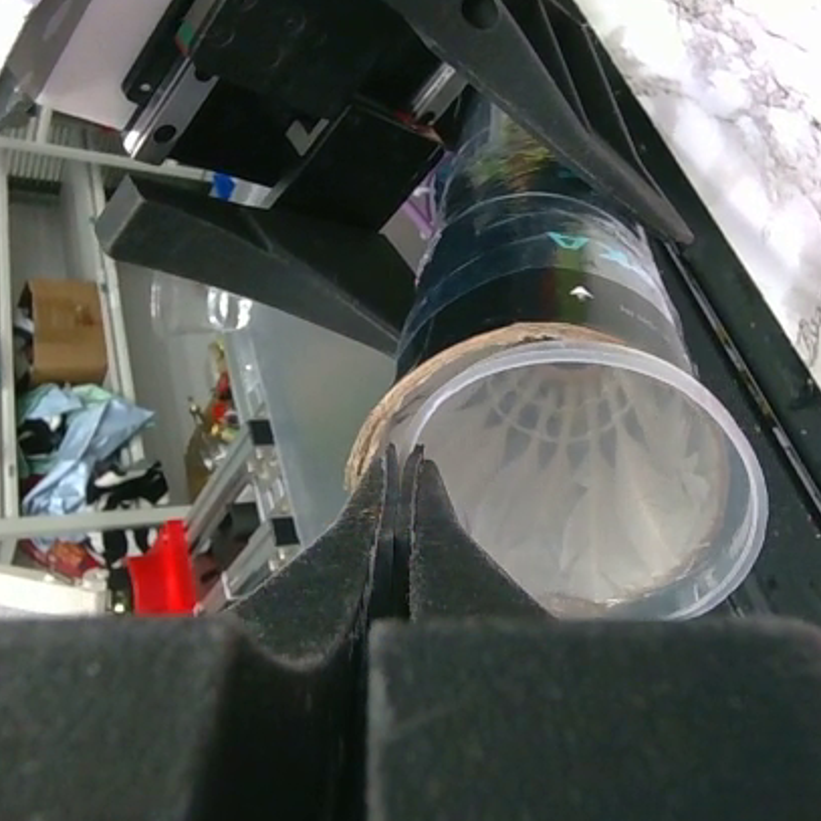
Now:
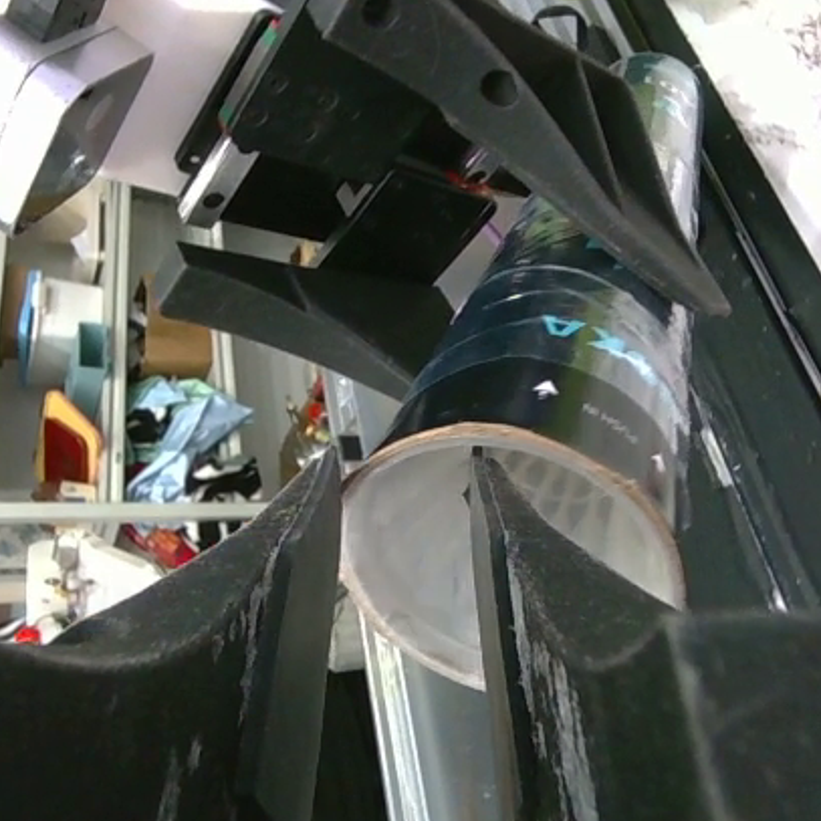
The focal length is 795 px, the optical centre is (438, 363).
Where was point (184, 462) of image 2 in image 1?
[84, 471]
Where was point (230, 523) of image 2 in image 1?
[137, 531]
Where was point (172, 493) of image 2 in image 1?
[72, 503]
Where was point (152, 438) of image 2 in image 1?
[47, 449]
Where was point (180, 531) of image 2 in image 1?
[83, 543]
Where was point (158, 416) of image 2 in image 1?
[52, 425]
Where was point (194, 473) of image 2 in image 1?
[95, 481]
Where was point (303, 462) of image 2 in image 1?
[210, 463]
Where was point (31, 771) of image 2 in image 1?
on the gripper
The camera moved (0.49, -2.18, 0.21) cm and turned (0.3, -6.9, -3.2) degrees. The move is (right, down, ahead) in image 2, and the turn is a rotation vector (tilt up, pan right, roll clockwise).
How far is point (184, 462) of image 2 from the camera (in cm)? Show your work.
In image 1: (84, 471)
Lens distortion: small
Corrected for the turn = (84, 471) rotated by (-0.3, 6.9, 3.2) degrees = (188, 454)
Parallax in y = 454 - 462 = -8 px, too small to triangulate
Depth ≈ 202.7 cm
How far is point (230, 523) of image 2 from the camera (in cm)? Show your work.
In image 1: (137, 531)
Lens distortion: small
Corrected for the turn = (137, 531) rotated by (-0.3, 6.9, 3.2) degrees = (233, 515)
Parallax in y = 515 - 523 = -8 px, too small to triangulate
Depth ≈ 205.2 cm
